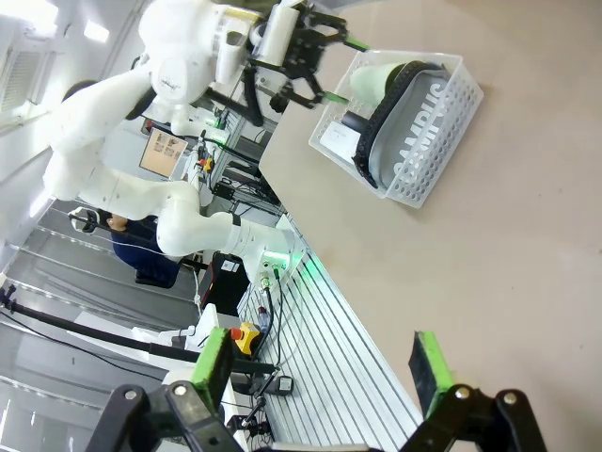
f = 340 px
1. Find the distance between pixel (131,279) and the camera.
330.0 cm
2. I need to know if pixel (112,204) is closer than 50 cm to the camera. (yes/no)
no
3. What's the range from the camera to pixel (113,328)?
119.1 cm
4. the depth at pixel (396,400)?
54.0 cm
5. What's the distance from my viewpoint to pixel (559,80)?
29.9 cm
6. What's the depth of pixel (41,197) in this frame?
309.9 cm
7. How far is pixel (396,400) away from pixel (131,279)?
340.0 cm
